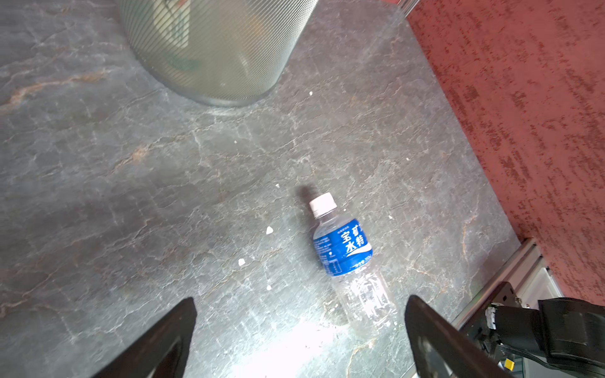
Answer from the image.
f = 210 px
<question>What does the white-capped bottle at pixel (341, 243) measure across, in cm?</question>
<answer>5.7 cm.</answer>
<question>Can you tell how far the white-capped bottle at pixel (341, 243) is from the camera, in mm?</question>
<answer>243 mm.</answer>
